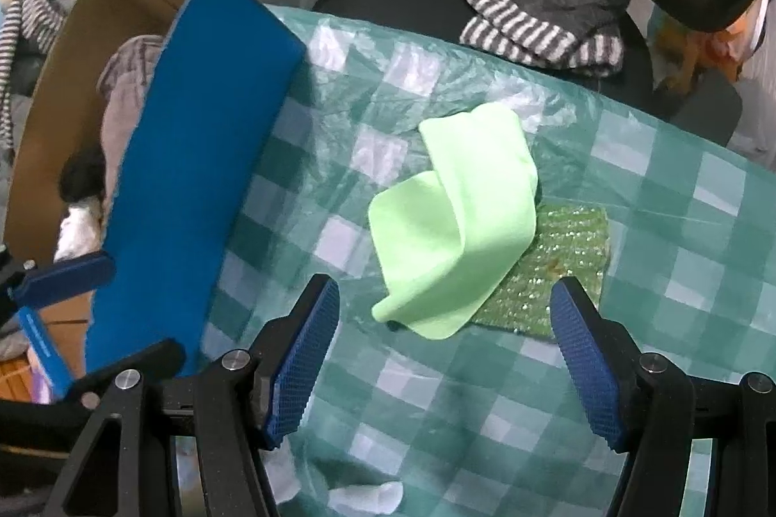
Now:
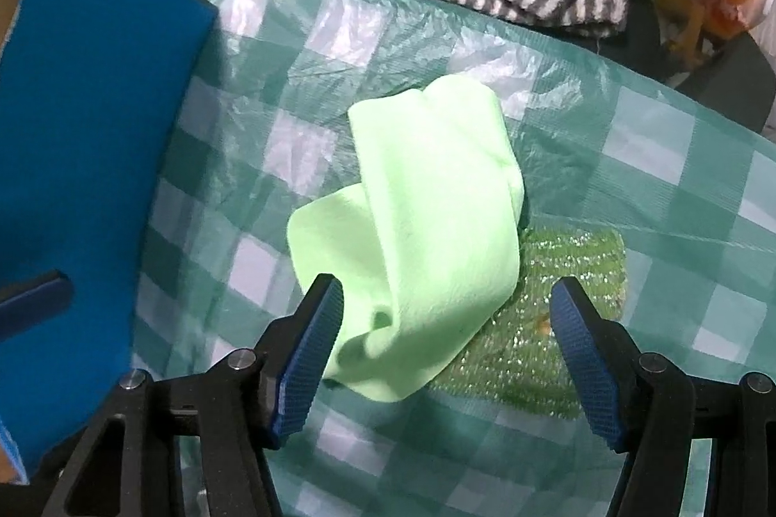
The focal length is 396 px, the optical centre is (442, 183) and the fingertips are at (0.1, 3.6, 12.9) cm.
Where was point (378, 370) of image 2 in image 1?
[432, 311]
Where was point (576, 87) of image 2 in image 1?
[572, 110]
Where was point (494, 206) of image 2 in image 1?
[519, 189]
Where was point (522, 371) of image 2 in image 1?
[539, 304]
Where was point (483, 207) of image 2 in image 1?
[511, 189]
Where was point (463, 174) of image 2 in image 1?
[499, 167]
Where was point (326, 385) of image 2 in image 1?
[390, 328]
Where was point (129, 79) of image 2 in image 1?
[243, 93]
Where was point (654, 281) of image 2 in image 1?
[630, 242]
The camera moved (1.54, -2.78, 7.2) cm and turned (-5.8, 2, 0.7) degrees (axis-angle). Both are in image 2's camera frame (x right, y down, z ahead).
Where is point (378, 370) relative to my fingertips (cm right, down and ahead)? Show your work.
In image 1: (432, 311)
Lens distortion: too large to triangulate
Depth ≈ 14.2 cm
Right of the camera ≈ -2.5 cm
Down from the camera ≈ 7.4 cm
From the fingertips = (right, down, depth) - fingertips = (-2.5, 7.4, 14.2) - (0.1, 3.6, 12.9) = (-2.6, 3.8, 1.3) cm
Is that point where the fingertips would close? no
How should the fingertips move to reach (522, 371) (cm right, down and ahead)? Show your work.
In image 1: (539, 304)
Lens distortion: too large to triangulate
Depth ≈ 13.5 cm
Right of the camera ≈ 3.0 cm
Down from the camera ≈ 7.1 cm
From the fingertips = (right, down, depth) - fingertips = (3.0, 7.1, 13.5) - (0.1, 3.6, 12.9) = (2.9, 3.5, 0.6) cm
Is that point where the fingertips would close? no
